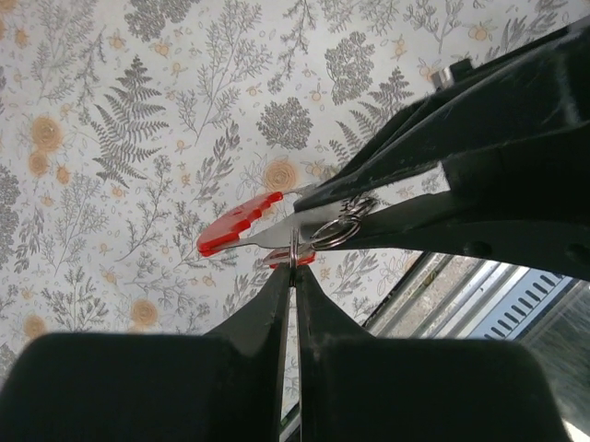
Question: What depth does the camera see the spot at (575,165) at? In cm, please.
Answer: 10.7 centimeters.

Question: how about the spot at (538,96), is it farther than 19 centimeters from the camera
Return a boolean.
Answer: False

Question: What distance separates the spot at (457,305) from the camera? In cm, please.
Answer: 40.4 centimeters.

Question: Which is more close to camera, the spot at (518,44) or the spot at (137,98)?
Answer: The spot at (518,44).

Question: what is distance of the spot at (210,131) to the camera
In cm, please.
Answer: 42.0 centimeters.

Question: Quick one: depth of the spot at (443,318)? In cm, please.
Answer: 40.9 centimeters.

Question: Estimate the real-world distance between the spot at (210,131) and the spot at (518,44). In cm, please.
Answer: 33.5 centimeters.

